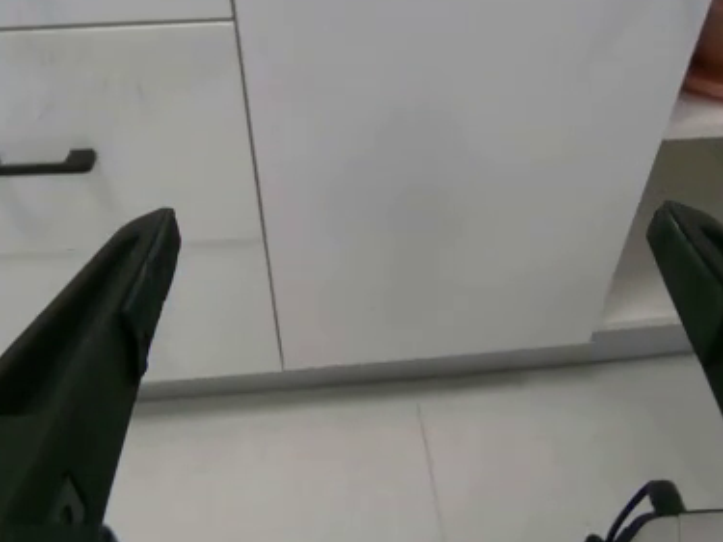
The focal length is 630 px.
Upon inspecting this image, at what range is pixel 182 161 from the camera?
55.5cm

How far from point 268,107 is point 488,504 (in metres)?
0.529

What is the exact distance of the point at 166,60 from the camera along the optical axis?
1.627 ft

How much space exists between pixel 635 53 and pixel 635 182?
0.144 m

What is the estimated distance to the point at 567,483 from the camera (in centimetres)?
77.6

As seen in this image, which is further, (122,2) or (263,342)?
(263,342)

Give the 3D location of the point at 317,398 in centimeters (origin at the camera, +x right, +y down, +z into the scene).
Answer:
(-6.0, 17.3, 85.9)

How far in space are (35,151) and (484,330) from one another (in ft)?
1.662

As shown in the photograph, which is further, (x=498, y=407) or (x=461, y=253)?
(x=498, y=407)

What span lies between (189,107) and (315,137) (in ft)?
0.353

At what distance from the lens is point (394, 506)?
75.5cm

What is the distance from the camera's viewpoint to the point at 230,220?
0.602 meters

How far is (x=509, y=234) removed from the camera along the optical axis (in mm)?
657

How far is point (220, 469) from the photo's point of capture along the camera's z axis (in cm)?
78.6

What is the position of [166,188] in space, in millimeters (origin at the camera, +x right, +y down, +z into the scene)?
(-176, -75, 571)

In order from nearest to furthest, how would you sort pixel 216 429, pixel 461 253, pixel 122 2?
pixel 122 2 → pixel 461 253 → pixel 216 429

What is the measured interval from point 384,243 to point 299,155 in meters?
0.135

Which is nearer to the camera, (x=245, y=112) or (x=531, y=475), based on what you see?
(x=245, y=112)

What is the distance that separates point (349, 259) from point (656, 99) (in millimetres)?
328

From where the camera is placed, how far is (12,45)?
0.481m

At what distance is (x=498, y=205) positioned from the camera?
62.9cm

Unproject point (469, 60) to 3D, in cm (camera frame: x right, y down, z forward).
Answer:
(9.0, -17.5, 52.2)

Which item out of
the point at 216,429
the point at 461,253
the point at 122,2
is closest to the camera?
the point at 122,2
